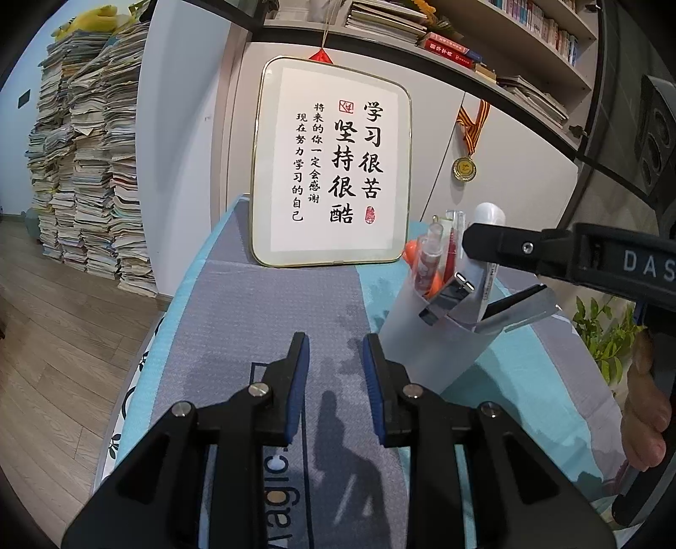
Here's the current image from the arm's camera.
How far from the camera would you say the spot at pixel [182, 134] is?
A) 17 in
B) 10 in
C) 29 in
A)
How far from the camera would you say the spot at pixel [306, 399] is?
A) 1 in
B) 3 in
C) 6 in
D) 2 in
C)
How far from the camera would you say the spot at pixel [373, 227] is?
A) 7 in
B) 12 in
B)
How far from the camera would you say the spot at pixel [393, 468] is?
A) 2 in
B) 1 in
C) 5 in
C)
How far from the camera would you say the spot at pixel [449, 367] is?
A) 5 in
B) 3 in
A)
